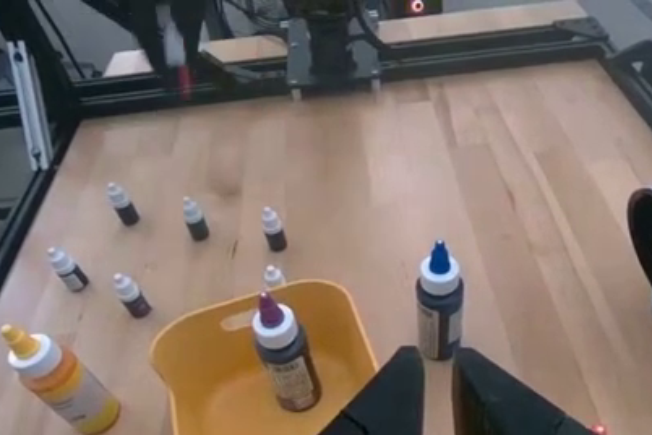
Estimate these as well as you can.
Reading the picture like a line of English text, which of the purple-topped bottle at 281,340 or the blue-topped bottle at 440,283 would you reach last?
=> the blue-topped bottle
To make space for a caption beside the blue-topped bottle at 440,283, away from the purple-topped bottle at 281,340, should the image be padded on the right or left edge?
=> right
